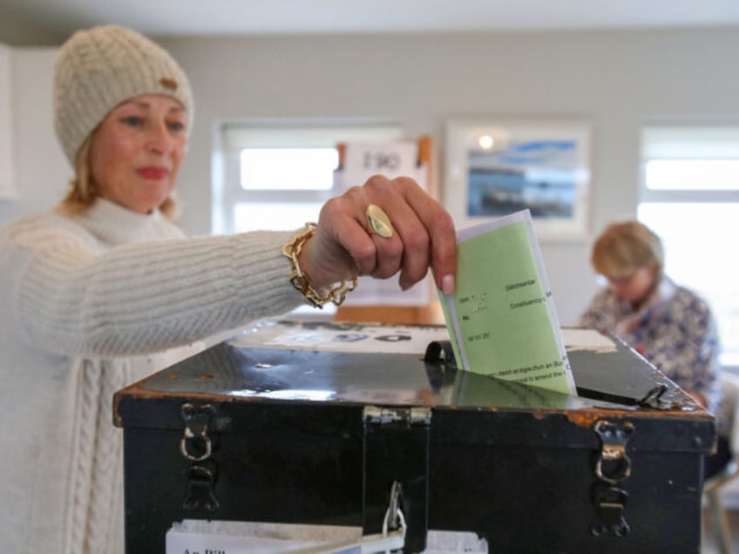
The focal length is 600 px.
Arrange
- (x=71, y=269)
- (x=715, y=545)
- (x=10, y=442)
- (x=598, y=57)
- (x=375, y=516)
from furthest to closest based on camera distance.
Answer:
(x=598, y=57) > (x=715, y=545) > (x=10, y=442) > (x=71, y=269) > (x=375, y=516)

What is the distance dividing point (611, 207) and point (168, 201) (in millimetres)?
2335

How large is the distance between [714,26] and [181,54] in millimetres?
2564

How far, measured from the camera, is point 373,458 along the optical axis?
0.41 meters

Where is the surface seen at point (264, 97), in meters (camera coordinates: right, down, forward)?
(-0.53, -0.90, 3.00)

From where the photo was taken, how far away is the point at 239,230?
3.19 metres

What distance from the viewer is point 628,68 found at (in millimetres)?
2811

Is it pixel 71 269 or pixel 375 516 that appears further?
pixel 71 269

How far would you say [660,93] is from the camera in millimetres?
2816

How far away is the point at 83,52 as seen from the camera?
877 millimetres

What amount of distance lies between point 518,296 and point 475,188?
2.55 meters

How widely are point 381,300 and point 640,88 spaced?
1599 mm

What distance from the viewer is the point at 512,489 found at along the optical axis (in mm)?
426

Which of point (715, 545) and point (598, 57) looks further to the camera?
point (598, 57)

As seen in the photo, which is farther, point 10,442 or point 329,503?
point 10,442

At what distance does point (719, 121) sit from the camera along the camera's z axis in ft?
9.46

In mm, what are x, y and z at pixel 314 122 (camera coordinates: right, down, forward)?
(-283, -791, 3043)

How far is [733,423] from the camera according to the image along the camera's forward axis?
77.9 inches

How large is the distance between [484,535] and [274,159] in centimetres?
289

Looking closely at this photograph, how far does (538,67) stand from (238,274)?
2673 mm

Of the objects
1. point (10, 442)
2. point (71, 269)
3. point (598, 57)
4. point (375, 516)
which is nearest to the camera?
point (375, 516)

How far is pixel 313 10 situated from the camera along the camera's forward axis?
257cm

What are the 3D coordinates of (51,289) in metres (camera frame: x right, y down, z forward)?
(-0.32, 0.01, 0.60)
